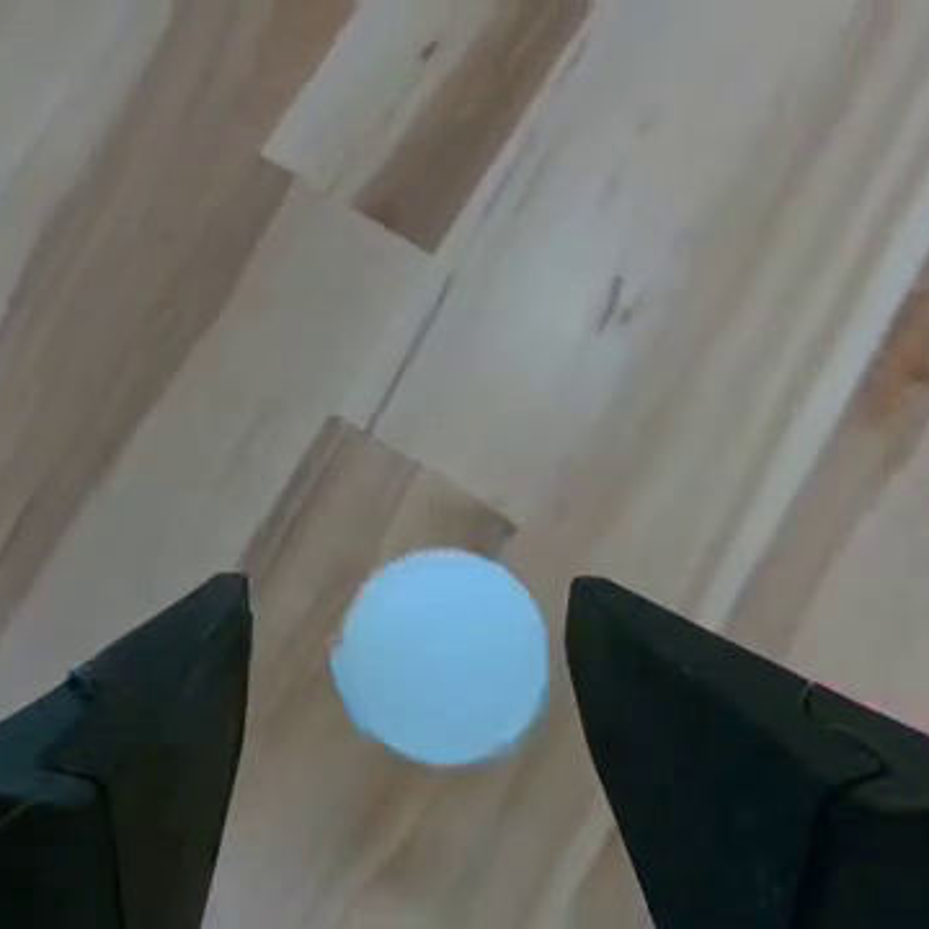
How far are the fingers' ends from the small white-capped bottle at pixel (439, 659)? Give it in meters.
0.012
